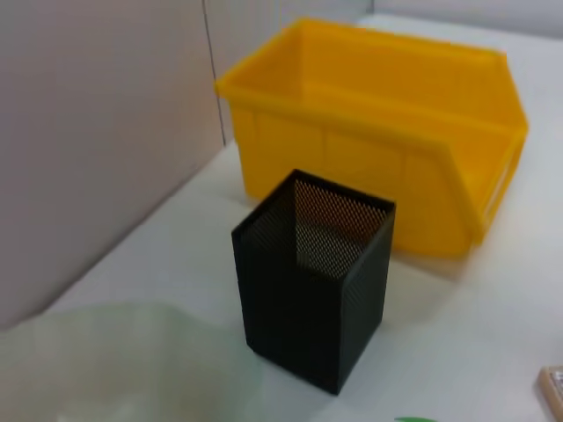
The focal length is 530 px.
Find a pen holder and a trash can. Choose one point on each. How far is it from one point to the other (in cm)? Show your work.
Pen holder: at (312, 289), depth ≈ 28.8 cm
Trash can: at (377, 131), depth ≈ 36.3 cm
Offset in the image plane ≈ 10.9 cm
Depth offset = 36.3 - 28.8 = 7.5 cm
Distance = √(offset in the image plane² + depth offset²) = √(10.9² + 7.5²) = 13.2 cm
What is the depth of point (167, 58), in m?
0.45
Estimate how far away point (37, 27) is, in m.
0.34
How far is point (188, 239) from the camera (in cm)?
46.2
